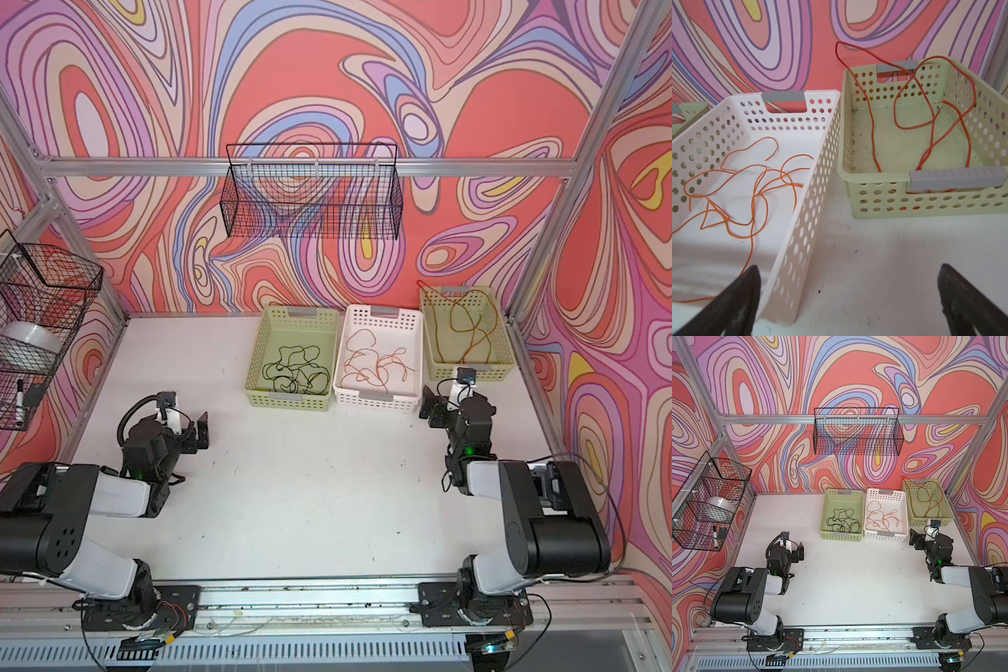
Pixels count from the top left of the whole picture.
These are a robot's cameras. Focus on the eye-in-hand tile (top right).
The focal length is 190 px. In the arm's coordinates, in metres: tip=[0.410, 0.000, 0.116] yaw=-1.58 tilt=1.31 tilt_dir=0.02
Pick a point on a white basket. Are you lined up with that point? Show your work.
White basket: at (806, 189)
Going straight down, the gripper lands at: (856, 324)
Gap right in the picture ~ -0.035 m
Gap up in the picture ~ 0.075 m
Picture right, in the arm's axes = (cos(yaw), sin(yaw)) = (cos(-1.58), sin(-1.58)) = (-0.009, -1.000)
Picture up, in the arm's axes = (-sin(yaw), cos(yaw)) = (1.000, -0.009)
Move = gap right * picture right + gap up * picture up = -0.035 * (-0.009, -1.000) + 0.075 * (1.000, -0.009) = (0.075, 0.034) m
Target = tip + move = (0.410, 0.000) + (0.075, 0.034) = (0.485, 0.034) m
Distance to move = sqrt(0.075**2 + 0.034**2) = 0.082 m
Lined up (within 0.02 m)? 0.082 >= 0.02, so no
